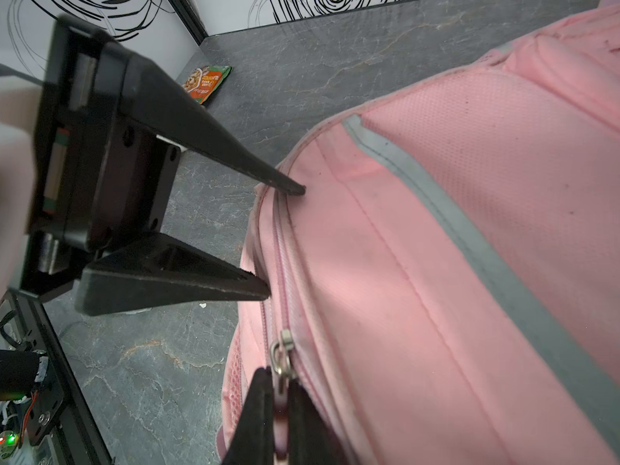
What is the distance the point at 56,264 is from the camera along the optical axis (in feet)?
0.307

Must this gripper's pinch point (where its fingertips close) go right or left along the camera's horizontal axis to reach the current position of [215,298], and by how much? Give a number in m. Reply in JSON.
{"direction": "left", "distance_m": 0.030}

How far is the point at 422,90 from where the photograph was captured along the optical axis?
0.506 ft

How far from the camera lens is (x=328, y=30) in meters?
0.469

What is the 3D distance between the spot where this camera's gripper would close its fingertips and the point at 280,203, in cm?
7.1

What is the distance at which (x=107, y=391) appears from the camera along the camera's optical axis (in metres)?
0.317

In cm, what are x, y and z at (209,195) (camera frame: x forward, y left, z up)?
(40.4, 16.4, 5.5)

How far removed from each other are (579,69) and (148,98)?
19.9 centimetres

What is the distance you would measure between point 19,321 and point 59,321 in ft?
0.424

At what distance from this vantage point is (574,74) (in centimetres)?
14.4

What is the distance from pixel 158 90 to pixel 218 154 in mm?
28

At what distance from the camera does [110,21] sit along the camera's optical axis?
1.793ft

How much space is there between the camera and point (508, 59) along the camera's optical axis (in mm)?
157

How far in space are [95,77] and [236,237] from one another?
0.888 feet

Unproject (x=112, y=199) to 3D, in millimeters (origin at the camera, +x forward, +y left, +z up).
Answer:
(96, 80, 12)

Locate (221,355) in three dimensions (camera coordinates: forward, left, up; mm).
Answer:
(284, 102, -130)

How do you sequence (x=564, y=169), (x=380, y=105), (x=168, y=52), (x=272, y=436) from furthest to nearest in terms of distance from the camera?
(x=168, y=52)
(x=380, y=105)
(x=564, y=169)
(x=272, y=436)

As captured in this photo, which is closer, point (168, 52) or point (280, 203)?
point (280, 203)

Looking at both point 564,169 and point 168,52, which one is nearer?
point 564,169

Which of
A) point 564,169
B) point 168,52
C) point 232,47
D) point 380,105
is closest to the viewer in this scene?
point 564,169

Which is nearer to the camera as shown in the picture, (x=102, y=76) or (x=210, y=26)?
(x=102, y=76)

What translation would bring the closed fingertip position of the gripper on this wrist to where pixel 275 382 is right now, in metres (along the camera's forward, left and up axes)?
(-0.015, -0.002, 0.007)

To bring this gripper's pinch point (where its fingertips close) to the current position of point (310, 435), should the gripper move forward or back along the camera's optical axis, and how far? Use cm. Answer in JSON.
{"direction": "back", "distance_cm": 3.1}

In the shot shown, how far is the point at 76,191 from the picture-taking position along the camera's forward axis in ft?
0.277

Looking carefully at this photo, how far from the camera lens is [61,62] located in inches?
3.10

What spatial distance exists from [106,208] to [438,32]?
1.461 feet

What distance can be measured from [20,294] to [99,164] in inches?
2.32
